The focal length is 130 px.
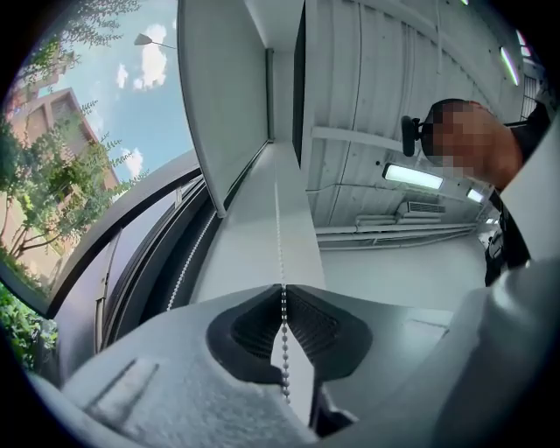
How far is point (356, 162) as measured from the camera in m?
1.424

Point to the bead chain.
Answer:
[284,345]

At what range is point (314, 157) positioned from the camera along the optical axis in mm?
1414

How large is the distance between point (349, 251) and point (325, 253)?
417 millimetres

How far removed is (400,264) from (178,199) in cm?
289.1

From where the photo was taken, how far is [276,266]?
0.756 feet

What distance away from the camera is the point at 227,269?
22.8cm

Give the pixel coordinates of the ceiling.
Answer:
[394, 88]

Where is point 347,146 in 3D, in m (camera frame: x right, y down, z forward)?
(0.779, -0.867, 1.308)

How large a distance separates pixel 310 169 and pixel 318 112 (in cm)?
64.1

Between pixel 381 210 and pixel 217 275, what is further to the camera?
pixel 381 210

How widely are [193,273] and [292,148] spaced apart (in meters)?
0.966

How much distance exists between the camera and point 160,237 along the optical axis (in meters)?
0.176

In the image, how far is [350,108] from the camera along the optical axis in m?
1.018

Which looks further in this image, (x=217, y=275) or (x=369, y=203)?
(x=369, y=203)

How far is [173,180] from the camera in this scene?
1.083 ft

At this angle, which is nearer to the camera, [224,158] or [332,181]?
[224,158]

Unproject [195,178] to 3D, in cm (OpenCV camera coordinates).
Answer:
(-28.7, -14.5, 39.3)

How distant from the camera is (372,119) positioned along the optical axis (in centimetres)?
105.2
